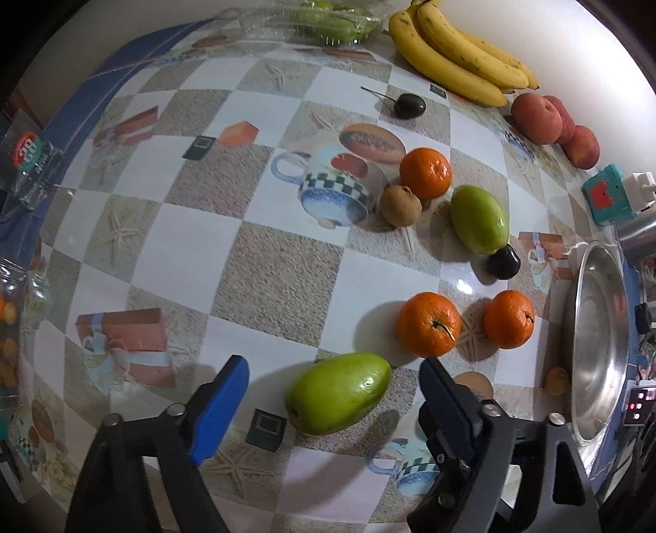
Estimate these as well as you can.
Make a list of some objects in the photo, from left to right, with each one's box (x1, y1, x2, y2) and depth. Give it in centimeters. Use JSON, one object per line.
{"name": "green mango", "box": [285, 353, 392, 435], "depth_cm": 10.2}
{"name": "dark cherry", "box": [361, 87, 426, 119], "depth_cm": 15.8}
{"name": "green mango", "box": [450, 185, 509, 255], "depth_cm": 13.3}
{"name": "dark cherry", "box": [486, 244, 521, 280], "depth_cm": 14.4}

